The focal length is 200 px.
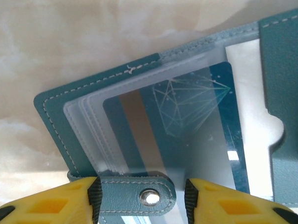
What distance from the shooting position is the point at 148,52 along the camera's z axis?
0.086m

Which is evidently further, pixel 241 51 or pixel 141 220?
pixel 141 220

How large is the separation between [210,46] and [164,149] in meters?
0.048

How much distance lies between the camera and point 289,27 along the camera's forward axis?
0.251 ft

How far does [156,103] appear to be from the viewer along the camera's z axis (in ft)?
0.270

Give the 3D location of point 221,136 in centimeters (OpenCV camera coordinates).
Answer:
(3.2, 1.1, 8.8)

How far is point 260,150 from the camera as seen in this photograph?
9.6cm

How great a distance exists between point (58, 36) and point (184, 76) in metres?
0.055

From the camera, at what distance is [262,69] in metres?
0.084

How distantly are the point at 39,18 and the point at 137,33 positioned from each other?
0.130 ft

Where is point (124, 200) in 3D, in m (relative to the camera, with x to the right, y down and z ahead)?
(-0.012, 0.043, 0.094)

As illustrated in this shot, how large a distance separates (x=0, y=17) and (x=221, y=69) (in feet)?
0.296

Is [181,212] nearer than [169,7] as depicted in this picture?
No

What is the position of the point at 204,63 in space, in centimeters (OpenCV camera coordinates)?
(2.2, -1.9, 7.8)

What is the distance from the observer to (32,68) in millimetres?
83

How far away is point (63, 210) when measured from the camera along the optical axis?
60 millimetres

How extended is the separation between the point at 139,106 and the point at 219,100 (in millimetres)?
34

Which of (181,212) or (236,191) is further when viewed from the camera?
(181,212)

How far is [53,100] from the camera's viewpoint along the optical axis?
8.3cm

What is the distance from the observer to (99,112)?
83 mm

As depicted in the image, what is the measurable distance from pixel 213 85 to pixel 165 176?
1.83 inches
